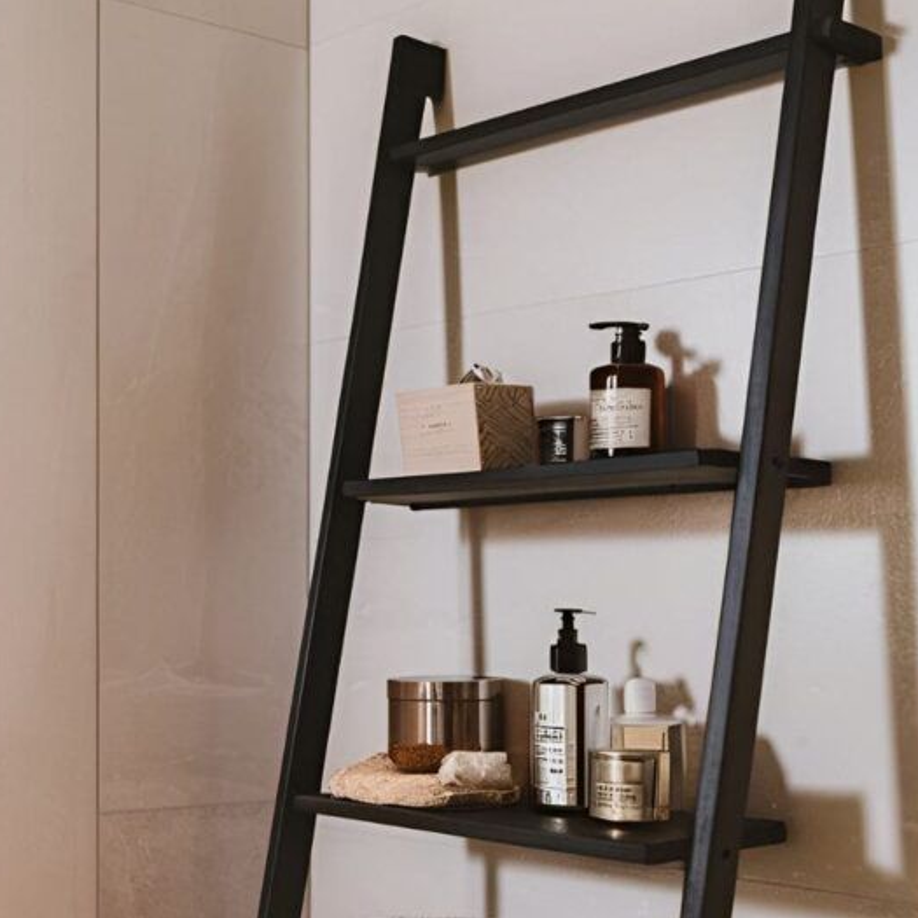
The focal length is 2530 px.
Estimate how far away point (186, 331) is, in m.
2.465
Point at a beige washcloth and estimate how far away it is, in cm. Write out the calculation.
Pixel: (410, 789)
Edge pixels: (329, 780), (516, 801)
Size in the image = √((516 − 329)² + (801 − 780)²) = 188 px
Actual size ≈ 16.2 cm
Depth = focal length × actual size ÷ size in the image = 2530 × 16.2 ÷ 188 = 218.0 cm
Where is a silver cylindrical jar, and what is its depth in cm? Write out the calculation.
Pixel: (443, 719)
Edge pixels: (389, 733), (502, 700)
Size in the image = √((502 − 389)² + (733 − 700)²) = 118 px
Actual size ≈ 10.5 cm
Depth = focal length × actual size ÷ size in the image = 2530 × 10.5 ÷ 118 = 225.1 cm
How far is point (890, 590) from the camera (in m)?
2.006
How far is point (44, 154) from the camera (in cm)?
235.3
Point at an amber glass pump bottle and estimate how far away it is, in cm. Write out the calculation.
Pixel: (626, 396)
Edge pixels: (625, 320), (626, 455)
Size in the image = √((626 − 625)² + (455 − 320)²) = 135 px
Actual size ≈ 11.1 cm
Depth = focal length × actual size ÷ size in the image = 2530 × 11.1 ÷ 135 = 208.0 cm
